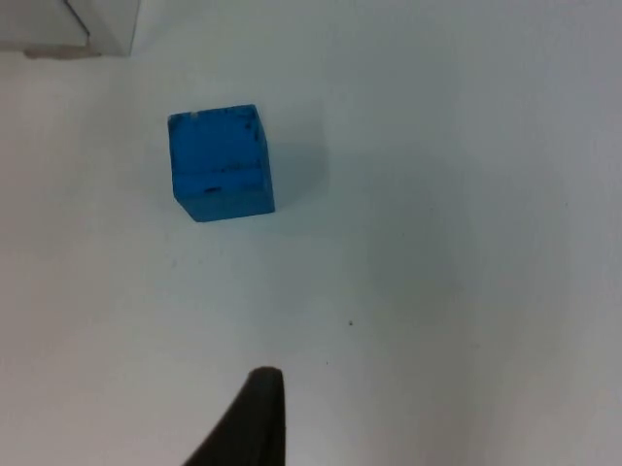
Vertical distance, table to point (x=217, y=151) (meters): 0.05
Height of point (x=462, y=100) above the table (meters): 0.00
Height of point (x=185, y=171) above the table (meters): 0.05
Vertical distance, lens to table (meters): 0.35
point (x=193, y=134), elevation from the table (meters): 0.05
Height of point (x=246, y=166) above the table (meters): 0.05
